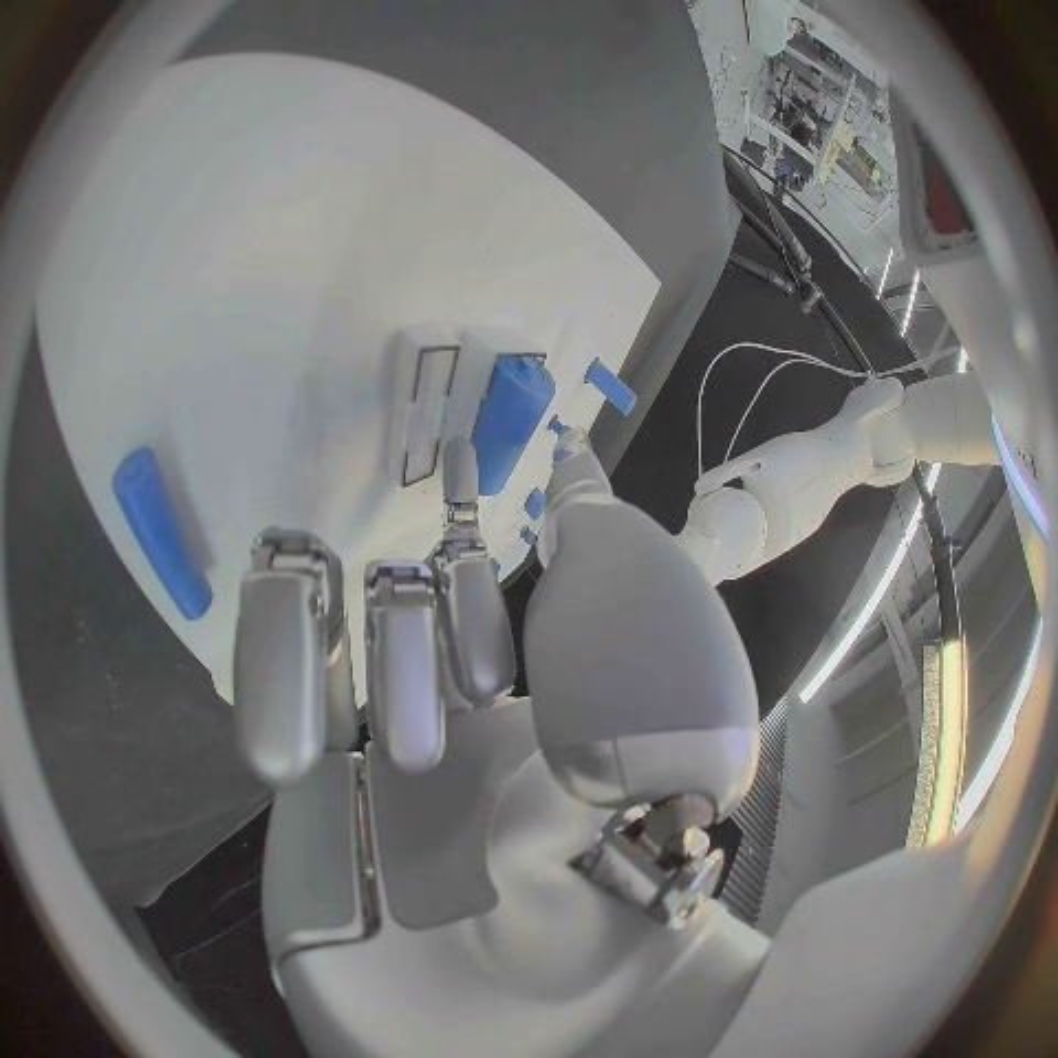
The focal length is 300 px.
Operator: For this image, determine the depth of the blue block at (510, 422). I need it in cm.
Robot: approx. 13.5 centimetres
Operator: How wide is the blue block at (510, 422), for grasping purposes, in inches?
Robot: approx. 1.1 inches
